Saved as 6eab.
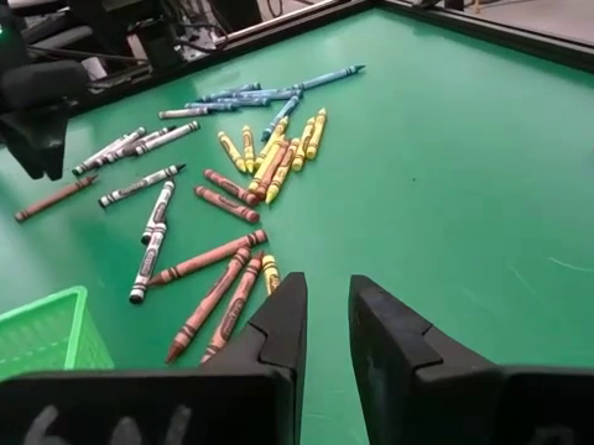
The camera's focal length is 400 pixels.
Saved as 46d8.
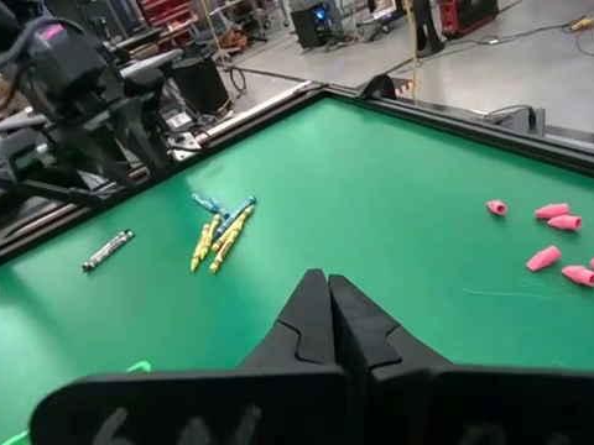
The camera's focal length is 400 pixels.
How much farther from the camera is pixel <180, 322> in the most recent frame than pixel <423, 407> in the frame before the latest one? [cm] 35.7 cm.
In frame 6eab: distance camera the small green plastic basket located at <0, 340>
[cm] About 21.0 cm.
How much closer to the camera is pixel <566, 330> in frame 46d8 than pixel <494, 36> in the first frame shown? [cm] 21.9 cm.
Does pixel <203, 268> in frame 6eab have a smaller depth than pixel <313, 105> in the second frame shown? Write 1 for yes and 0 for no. 1
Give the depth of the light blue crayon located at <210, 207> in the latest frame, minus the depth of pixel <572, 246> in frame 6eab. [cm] 37.0 cm.
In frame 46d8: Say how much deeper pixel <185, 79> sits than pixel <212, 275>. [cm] About 292.2 cm.
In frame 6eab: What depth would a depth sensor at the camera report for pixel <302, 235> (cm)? About 30.3 cm.
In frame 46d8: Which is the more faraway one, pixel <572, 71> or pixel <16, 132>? Pixel <572, 71>.
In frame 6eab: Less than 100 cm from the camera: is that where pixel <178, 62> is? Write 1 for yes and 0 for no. 1
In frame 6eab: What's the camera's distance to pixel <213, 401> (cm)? About 3.6 cm.
